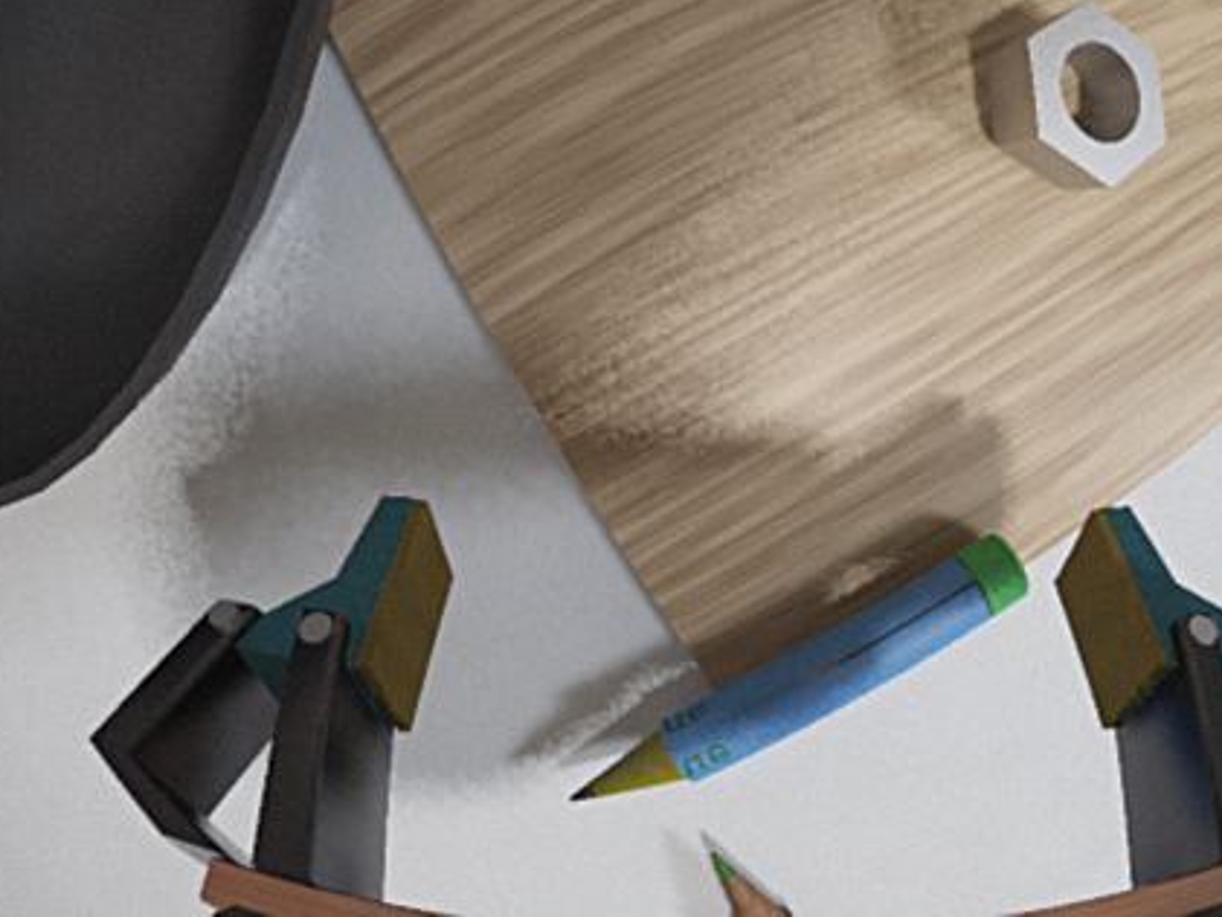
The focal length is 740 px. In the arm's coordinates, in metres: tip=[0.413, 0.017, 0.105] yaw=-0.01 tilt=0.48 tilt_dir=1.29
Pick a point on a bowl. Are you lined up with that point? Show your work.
Bowl: pixel (24, 149)
Where the gripper would land: (731, 483)
Gap right in the picture ≈ -0.152 m
Gap up in the picture ≈ 0.072 m
Picture right, in the arm's axes = (cos(yaw), sin(yaw)) = (cos(-0.01), sin(-0.01)) = (1.000, -0.010)
Picture up, in the arm's axes = (-sin(yaw), cos(yaw)) = (0.010, 1.000)
Move = gap right · picture right + gap up · picture up = -0.152 · (1.000, -0.010) + 0.072 · (0.010, 1.000) = (-0.151, 0.074) m
New position = tip + move = (0.413, 0.017) + (-0.151, 0.074) = (0.262, 0.091) m
Length of the move = √((-0.151)² + 0.074²) = 0.168 m
Lined up (within 0.02 m)? 0.168 ≥ 0.02, so no
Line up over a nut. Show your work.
Nut: pixel (1107, 85)
Where the gripper would land: (731, 483)
Gap right in the picture ≈ 0.076 m
Gap up in the picture ≈ 0.084 m
Picture right, in the arm's axes = (cos(yaw), sin(yaw)) = (cos(-0.01), sin(-0.01)) = (1.000, -0.010)
Picture up, in the arm's axes = (-sin(yaw), cos(yaw)) = (0.010, 1.000)
Move = gap right · picture right + gap up · picture up = 0.076 · (1.000, -0.010) + 0.084 · (0.010, 1.000) = (0.077, 0.083) m
New position = tip + move = (0.413, 0.017) + (0.077, 0.083) = (0.490, 0.100) m
Length of the move = √(0.077² + 0.083²) = 0.113 m
Lined up already (within 0.02 m)? 0.113 ≥ 0.02, so no
